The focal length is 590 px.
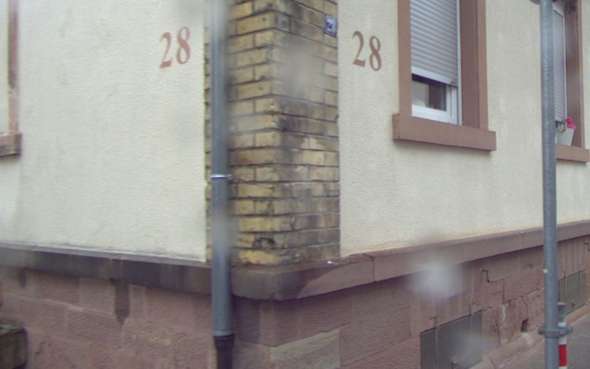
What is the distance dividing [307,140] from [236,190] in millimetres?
438

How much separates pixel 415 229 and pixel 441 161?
1.98ft

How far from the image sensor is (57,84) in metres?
4.46

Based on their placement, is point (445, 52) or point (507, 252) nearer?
point (445, 52)

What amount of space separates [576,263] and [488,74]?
2756mm

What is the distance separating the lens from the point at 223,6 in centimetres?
301

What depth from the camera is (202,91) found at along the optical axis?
3.21 metres

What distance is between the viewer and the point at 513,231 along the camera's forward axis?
16.0ft

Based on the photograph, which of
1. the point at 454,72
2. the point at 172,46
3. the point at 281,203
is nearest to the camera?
the point at 281,203

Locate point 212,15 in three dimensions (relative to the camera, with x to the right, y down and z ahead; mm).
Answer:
(-418, -834, 3063)

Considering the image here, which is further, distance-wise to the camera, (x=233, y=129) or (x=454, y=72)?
(x=454, y=72)

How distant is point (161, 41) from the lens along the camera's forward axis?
140 inches

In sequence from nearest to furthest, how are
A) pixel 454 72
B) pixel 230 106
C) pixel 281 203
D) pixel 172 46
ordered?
pixel 281 203 → pixel 230 106 → pixel 172 46 → pixel 454 72

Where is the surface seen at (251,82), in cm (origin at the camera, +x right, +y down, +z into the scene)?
(-21, -49, 298)

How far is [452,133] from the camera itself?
4.15 metres

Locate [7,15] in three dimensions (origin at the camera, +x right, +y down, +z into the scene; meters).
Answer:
(-2.30, -1.32, 5.03)

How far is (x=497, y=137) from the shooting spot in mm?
4723

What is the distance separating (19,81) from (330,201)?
2.97 m

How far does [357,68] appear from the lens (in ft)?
11.3

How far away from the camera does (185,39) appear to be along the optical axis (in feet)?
11.3

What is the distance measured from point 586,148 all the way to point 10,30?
5937mm

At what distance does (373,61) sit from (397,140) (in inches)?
20.1
